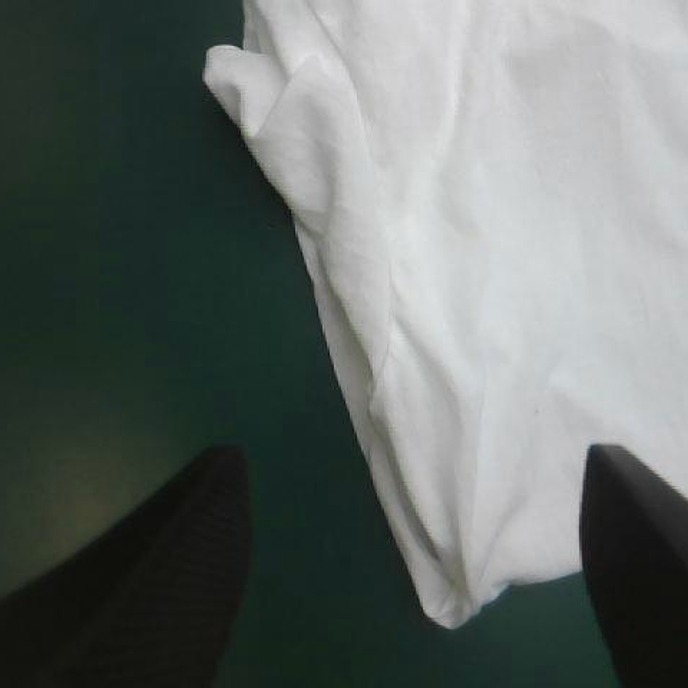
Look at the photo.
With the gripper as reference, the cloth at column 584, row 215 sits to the right.
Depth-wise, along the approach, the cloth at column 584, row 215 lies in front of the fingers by 208 mm.
